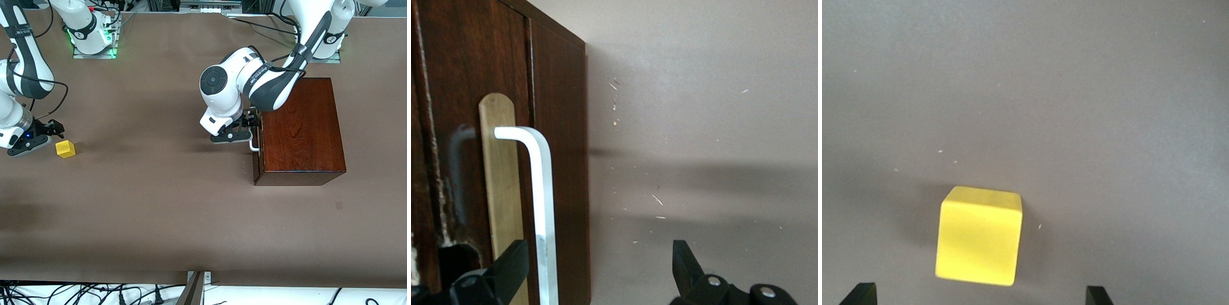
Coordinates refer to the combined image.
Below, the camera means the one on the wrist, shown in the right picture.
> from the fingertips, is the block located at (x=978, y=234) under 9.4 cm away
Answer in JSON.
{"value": true}
